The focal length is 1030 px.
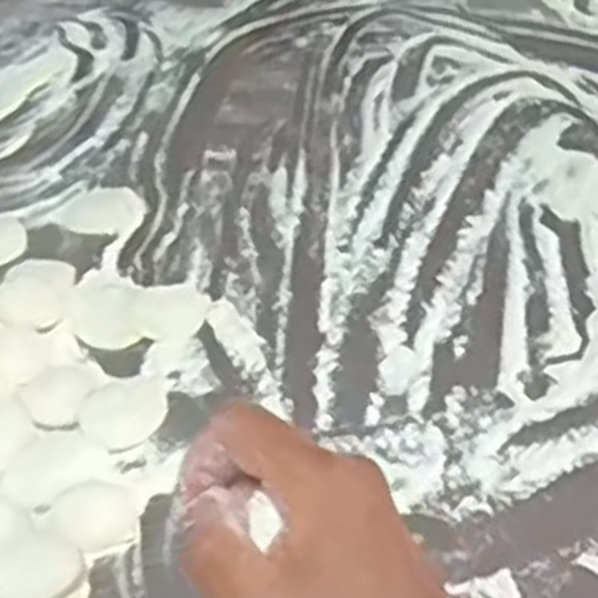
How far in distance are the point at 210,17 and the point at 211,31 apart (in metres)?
0.022

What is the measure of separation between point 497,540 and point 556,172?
0.921 ft

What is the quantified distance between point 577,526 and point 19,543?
0.814 ft

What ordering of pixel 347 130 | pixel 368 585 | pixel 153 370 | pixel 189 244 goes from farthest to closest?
1. pixel 347 130
2. pixel 189 244
3. pixel 153 370
4. pixel 368 585

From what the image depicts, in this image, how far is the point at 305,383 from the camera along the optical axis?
1.753ft

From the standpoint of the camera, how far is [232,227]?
63.4 cm

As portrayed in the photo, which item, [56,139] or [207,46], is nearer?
[56,139]

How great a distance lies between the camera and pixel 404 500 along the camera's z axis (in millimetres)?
479

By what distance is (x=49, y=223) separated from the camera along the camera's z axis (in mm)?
644

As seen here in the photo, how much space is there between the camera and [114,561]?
0.464 m

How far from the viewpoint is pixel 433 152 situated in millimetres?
677

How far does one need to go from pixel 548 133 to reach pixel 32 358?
36.6 centimetres

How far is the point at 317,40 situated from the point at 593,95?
0.218m

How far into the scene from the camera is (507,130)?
694 mm

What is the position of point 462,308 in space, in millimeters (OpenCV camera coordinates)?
(91, 5, 567)

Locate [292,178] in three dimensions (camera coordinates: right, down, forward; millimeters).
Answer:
(-4, -78, 666)

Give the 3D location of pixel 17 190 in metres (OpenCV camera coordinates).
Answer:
(-0.182, -0.071, 0.675)

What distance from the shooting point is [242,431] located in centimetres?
33.6

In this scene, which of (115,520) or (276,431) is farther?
(115,520)

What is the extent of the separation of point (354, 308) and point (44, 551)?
0.209 metres

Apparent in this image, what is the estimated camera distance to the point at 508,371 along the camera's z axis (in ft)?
1.748

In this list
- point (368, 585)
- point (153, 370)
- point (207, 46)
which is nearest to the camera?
point (368, 585)

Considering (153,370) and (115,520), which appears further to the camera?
(153,370)
